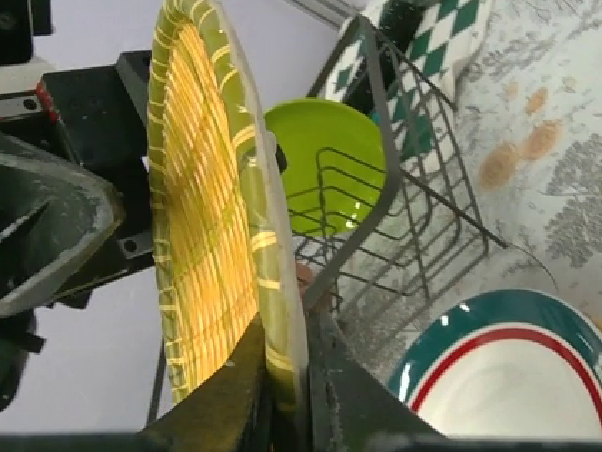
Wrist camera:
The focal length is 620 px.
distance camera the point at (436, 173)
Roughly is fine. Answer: Approx. 53 cm.
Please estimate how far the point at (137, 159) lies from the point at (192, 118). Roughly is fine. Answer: Approx. 9 cm.
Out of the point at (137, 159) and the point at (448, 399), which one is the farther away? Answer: The point at (448, 399).
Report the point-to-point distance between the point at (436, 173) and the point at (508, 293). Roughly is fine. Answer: Approx. 20 cm.
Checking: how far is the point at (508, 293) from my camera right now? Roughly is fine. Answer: Approx. 35 cm.
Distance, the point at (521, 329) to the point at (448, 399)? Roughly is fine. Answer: Approx. 7 cm.
